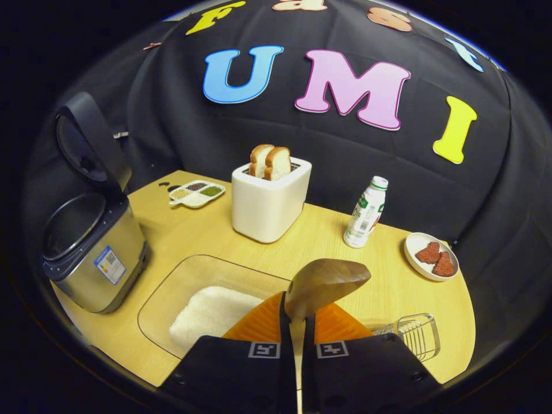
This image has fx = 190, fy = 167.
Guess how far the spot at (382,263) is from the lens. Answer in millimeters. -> ~371 mm
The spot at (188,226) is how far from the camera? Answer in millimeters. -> ~441 mm
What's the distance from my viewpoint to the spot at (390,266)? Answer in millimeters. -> ~361 mm
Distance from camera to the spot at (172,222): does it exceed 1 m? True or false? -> false
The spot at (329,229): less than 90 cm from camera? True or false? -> true
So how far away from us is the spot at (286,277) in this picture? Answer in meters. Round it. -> ~0.33 m
